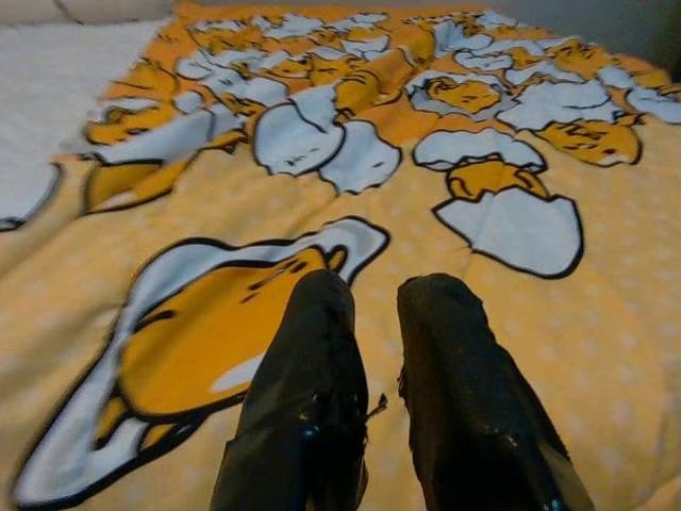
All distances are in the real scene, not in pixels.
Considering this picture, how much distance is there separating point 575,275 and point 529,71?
0.526m

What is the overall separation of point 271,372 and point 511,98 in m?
0.632

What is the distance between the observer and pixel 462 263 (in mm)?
311

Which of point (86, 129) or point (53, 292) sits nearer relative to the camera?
point (53, 292)

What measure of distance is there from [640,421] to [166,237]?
1.083 ft

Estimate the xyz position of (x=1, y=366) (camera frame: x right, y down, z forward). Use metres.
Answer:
(-0.192, 0.064, 0.243)

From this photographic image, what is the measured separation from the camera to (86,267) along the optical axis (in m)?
0.301

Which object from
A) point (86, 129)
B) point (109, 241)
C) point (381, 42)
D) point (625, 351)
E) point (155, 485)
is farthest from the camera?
point (381, 42)

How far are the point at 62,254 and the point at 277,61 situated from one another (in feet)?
1.737

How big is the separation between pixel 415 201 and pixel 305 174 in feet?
0.367

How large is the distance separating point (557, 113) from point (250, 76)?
433 millimetres

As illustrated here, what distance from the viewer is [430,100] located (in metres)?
0.588

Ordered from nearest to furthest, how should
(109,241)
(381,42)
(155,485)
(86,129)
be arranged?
(155,485), (109,241), (86,129), (381,42)

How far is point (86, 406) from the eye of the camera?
0.234m

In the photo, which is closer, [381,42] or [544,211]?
[544,211]

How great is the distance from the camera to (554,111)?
0.549 meters

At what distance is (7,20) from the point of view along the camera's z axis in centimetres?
100.5

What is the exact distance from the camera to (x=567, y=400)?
0.780 feet

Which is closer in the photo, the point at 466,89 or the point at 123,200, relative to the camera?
the point at 123,200

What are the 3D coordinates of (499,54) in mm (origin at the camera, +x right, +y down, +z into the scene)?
(295, -368, 784)

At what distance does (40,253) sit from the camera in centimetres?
32.3

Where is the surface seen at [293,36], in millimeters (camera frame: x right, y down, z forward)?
(-97, -452, 885)

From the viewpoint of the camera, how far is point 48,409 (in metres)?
0.232
